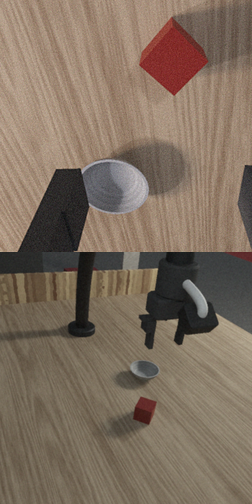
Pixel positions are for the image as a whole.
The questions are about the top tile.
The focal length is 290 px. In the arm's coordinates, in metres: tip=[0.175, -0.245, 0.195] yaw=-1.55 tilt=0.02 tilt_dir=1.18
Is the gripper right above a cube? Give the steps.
Cube: pixel (173, 57)
Where the gripper would land: (163, 57)
Gap right in the image ~ 0.007 m
Gap up in the image ~ 0.000 m
Image right, in the arm's axes = (cos(yaw), sin(yaw)) = (cos(-1.55), sin(-1.55)) = (0.021, -1.000)
Image up, in the arm's axes = (-sin(yaw), cos(yaw)) = (1.000, 0.021)
Move = gap right * image right + gap up * image up = 0.007 * (0.021, -1.000) + 0.000 * (1.000, 0.021) = (0.000, -0.007) m
Goal = tip + move = (0.175, -0.245) + (0.000, -0.007) = (0.175, -0.252) m
Distance to move = sqrt(0.000**2 + (-0.007)**2) = 0.007 m
Lined up (within 0.02 m)? 0.007 < 0.02, so yes
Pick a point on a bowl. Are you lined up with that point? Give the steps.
Bowl: pixel (114, 186)
Where the gripper would land: (163, 57)
Gap right in the image ~ -0.060 m
Gap up in the image ~ -0.159 m
Image right, in the arm's axes = (cos(yaw), sin(yaw)) = (cos(-1.55), sin(-1.55)) = (0.021, -1.000)
Image up, in the arm's axes = (-sin(yaw), cos(yaw)) = (1.000, 0.021)
Move = gap right * image right + gap up * image up = -0.060 * (0.021, -1.000) + (-0.159) * (1.000, 0.021) = (-0.160, 0.057) m
Goal = tip + move = (0.175, -0.245) + (-0.160, 0.057) = (0.015, -0.188) m
Distance to move = sqrt((-0.160)**2 + 0.057**2) = 0.170 m
Lined up (within 0.02 m)? 0.170 >= 0.02, so no
